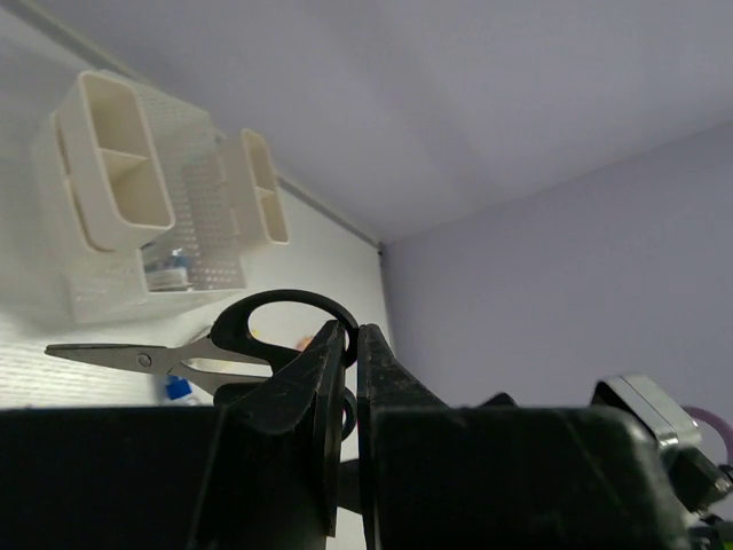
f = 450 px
[INFO] farther of the spot at pixel (645,343) and the spot at pixel (384,205): the spot at pixel (384,205)
[INFO] distance camera to the spot at pixel (424,229): 40.8 inches
[INFO] range the spot at pixel (384,205) to the spot at pixel (424,229): 6.1 inches
[INFO] farther item, the spot at pixel (710,352) vs the spot at pixel (58,336): the spot at pixel (710,352)
[INFO] the spot at pixel (521,139) vs the spot at pixel (523,265) farther: the spot at pixel (523,265)
